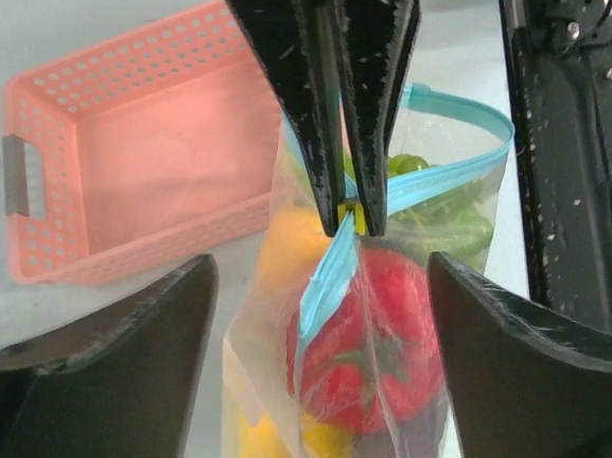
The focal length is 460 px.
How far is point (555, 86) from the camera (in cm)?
42.3
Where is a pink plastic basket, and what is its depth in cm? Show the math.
Position in the image: (144, 118)
Opposite edges: (92, 48), (170, 259)
Apparent span = √((170 - 92)² + (259 - 48)²) = 225 px
Actual span ≈ 22.3 cm
Depth = focal length × actual span / apparent span = 460 × 22.3 / 225 = 45.6 cm
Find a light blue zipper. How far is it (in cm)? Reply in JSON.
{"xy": [416, 187], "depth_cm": 17.3}
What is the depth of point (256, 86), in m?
0.479
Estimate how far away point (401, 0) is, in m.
0.099
